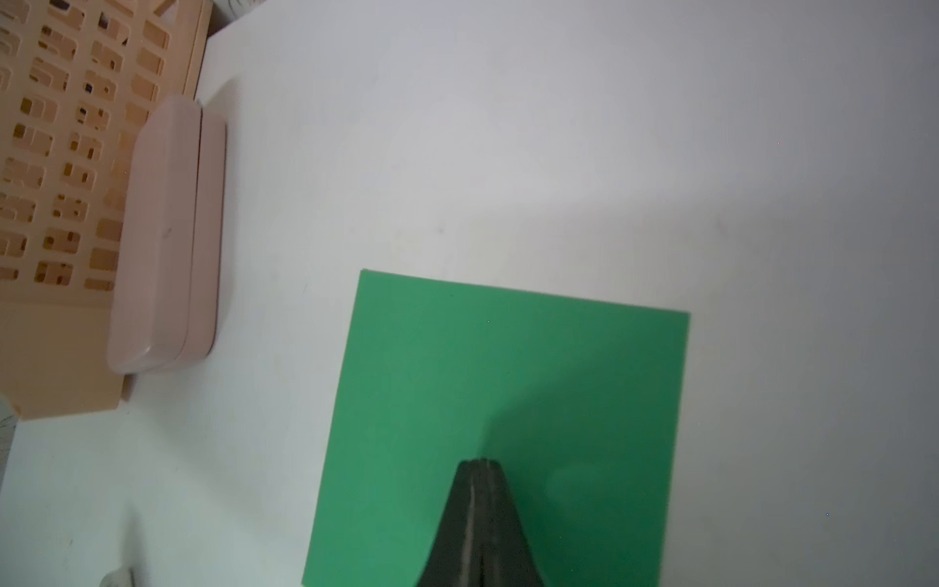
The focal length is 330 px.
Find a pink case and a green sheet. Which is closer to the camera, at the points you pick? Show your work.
Pink case: pixel (164, 306), depth ~ 17.6 cm
Green sheet: pixel (539, 382), depth ~ 9.5 cm
Compare the depths: 9.5 < 17.6
Closer: green sheet
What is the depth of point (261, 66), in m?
0.203
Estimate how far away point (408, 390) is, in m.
0.116
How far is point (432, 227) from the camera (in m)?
0.121
